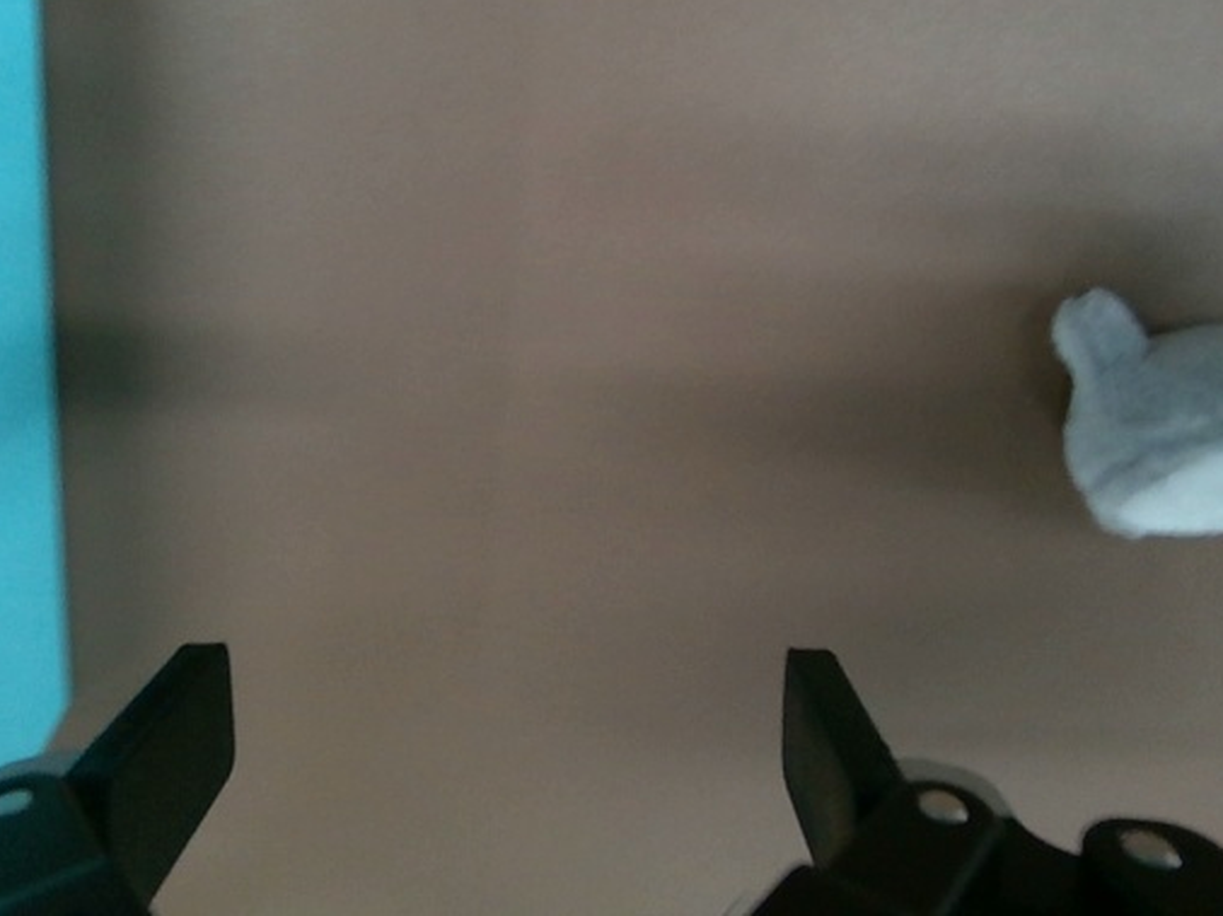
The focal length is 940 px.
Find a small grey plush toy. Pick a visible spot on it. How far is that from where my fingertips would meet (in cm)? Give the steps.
Where the fingertips would meet: pixel (507, 700), depth ≈ 16.4 cm
Small grey plush toy: pixel (1200, 426), depth ≈ 33.6 cm
Ahead = object depth − fingertip depth = 33.6 − 16.4 = 17.2 cm
Right of the fingertips ≈ 24.0 cm
Down from the fingertips ≈ -3.3 cm
Total distance = √(ahead² + right² + down²) = √(17.2² + 24.0² + (-3.3)²) = 29.7 cm
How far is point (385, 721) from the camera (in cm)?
40.8
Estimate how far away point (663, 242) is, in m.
0.358
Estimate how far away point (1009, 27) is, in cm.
34.4
